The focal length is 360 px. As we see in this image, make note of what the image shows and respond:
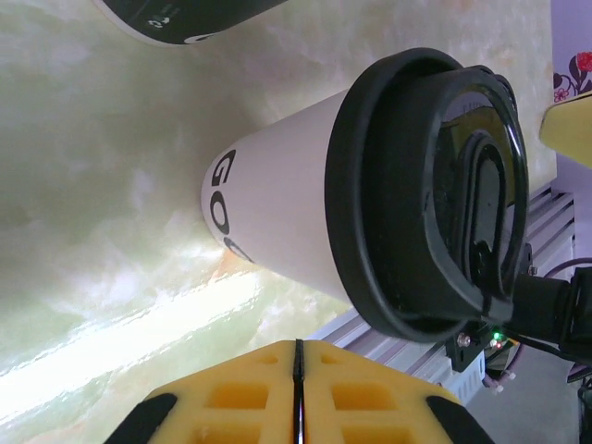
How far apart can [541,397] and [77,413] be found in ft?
2.034

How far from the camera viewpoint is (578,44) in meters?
0.526

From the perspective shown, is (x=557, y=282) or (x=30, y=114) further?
(x=557, y=282)

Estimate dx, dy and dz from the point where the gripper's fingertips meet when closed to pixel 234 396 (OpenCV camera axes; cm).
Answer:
(-1.3, 0.4, -2.4)

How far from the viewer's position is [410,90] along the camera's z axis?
9.1cm

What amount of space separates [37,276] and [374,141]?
5.32 inches

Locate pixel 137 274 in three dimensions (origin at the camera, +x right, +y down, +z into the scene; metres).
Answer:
(-0.071, 0.024, 0.162)

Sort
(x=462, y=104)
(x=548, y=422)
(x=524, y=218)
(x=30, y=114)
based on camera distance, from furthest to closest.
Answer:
(x=548, y=422) > (x=30, y=114) > (x=524, y=218) > (x=462, y=104)

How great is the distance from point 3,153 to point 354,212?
13.1 centimetres

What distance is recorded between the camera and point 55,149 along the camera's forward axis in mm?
140

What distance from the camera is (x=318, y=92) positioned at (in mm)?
226

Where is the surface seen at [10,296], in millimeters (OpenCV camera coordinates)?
(-106, 28, 134)

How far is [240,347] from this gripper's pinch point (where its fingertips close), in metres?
0.115

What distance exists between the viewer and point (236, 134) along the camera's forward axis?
0.191 metres

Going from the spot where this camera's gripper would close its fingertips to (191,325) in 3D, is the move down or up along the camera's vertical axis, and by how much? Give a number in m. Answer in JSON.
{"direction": "down", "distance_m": 0.021}

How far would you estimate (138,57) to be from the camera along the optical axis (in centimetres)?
15.8

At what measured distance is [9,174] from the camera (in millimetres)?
132

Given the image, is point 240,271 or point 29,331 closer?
point 29,331

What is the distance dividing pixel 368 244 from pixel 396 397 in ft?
0.116

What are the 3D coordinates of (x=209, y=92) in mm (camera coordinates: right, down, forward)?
(-43, -64, 180)

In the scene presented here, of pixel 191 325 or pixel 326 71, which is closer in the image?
pixel 191 325

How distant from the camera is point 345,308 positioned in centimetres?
25.1

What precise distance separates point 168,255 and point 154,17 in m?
0.099

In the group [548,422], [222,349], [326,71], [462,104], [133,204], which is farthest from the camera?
[548,422]

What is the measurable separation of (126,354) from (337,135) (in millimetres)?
138

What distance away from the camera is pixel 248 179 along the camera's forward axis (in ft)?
0.431

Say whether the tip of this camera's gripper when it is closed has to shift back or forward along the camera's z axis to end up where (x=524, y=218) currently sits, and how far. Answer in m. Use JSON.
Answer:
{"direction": "forward", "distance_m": 0.018}
